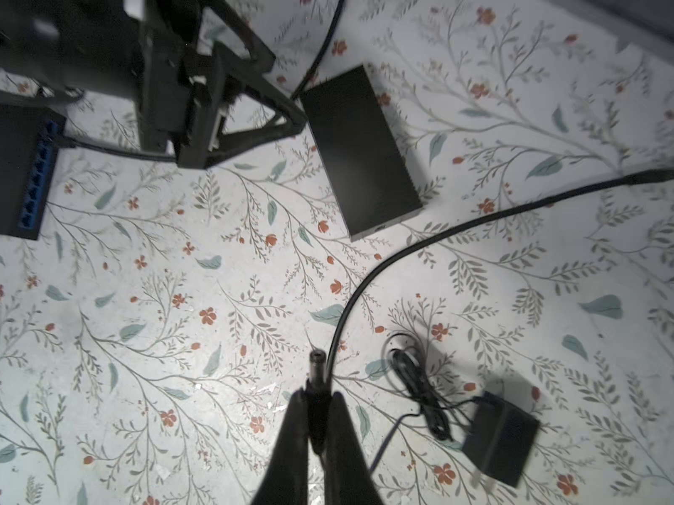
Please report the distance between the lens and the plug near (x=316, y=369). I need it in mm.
85

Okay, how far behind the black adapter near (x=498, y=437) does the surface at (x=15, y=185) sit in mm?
65

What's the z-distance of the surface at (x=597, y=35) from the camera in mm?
276

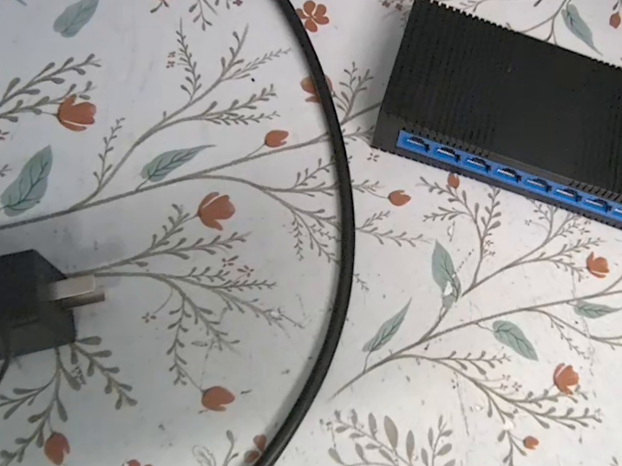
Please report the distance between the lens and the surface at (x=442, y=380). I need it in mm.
237

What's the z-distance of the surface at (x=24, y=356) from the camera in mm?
244

